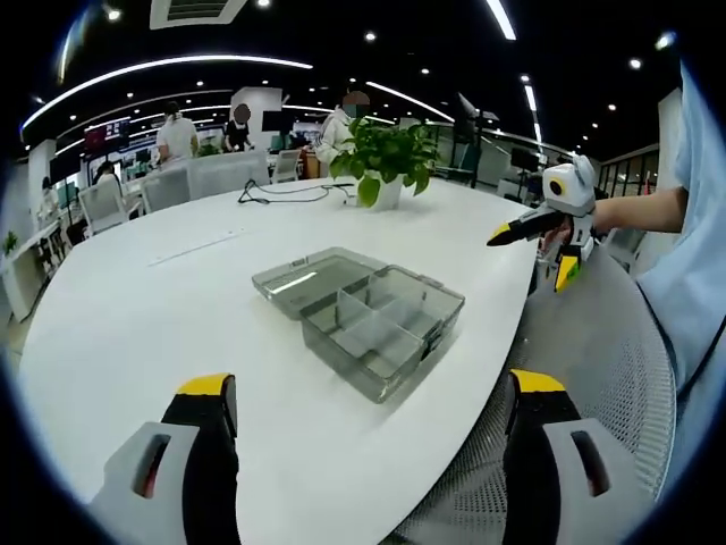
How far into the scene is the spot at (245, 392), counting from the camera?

18.3 cm

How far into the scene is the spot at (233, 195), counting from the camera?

87.2 cm

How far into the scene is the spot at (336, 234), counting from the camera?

54.4 cm

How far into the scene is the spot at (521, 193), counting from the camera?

394.4 cm

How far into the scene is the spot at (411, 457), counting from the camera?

14.8 cm

